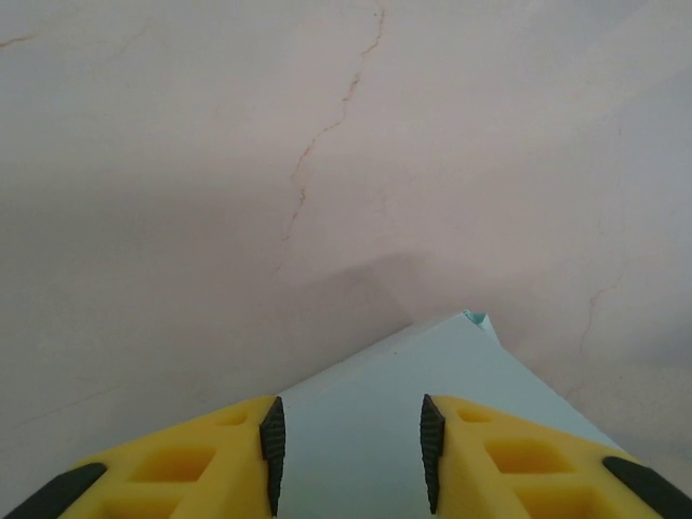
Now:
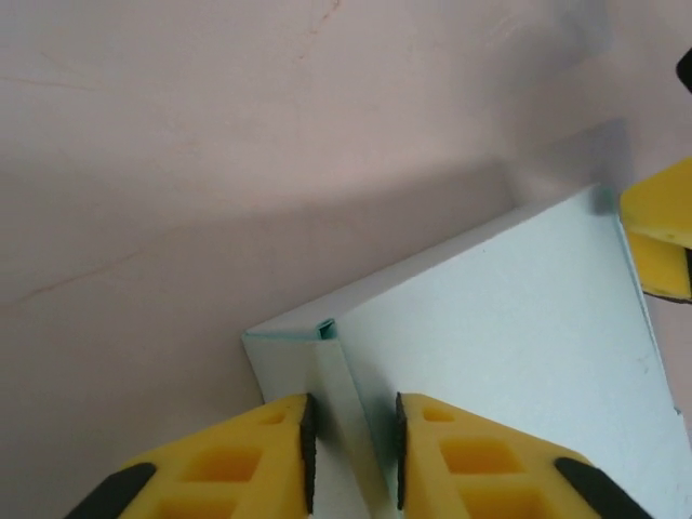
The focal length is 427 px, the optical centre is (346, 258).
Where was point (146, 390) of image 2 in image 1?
out of view
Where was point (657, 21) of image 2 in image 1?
out of view
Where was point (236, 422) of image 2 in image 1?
on the gripper
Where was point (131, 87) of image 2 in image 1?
[142, 372]
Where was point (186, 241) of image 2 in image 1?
hidden
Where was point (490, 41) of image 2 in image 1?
[469, 143]
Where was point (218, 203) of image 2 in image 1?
hidden
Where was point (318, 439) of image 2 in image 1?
on the gripper
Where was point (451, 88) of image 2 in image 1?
[432, 217]
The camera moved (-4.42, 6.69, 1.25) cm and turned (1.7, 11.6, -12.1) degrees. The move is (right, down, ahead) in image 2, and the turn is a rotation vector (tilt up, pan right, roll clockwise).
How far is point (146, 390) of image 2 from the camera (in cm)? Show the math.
Same point in image 1: out of view, so can't triangulate
Depth ≈ 10.0 cm
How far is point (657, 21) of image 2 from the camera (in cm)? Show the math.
Same point in image 1: out of view, so can't triangulate
Depth ≈ 38.2 cm
